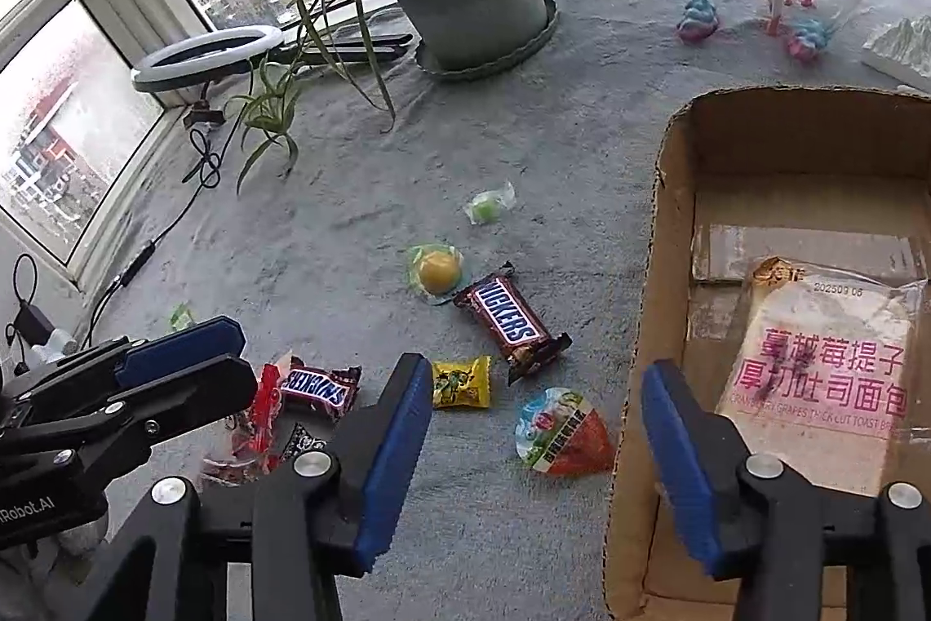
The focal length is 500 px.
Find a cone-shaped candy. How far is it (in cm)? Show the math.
Pixel: (560, 433)
Opposite edges: (515, 437), (607, 428)
Span in the image = sqrt((607 - 515)^2 + (437 - 428)^2) = 92 px
Real span ≈ 4.4 cm
Distance from the camera = focal length * real span / span in the image = 500 * 4.4 / 92 = 23.9 cm
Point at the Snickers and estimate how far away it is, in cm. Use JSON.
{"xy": [512, 326], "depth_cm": 26.2}
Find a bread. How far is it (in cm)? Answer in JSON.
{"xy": [824, 370], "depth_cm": 17.3}
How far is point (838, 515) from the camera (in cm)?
6.2
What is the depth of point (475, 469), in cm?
24.0
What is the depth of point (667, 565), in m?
0.181
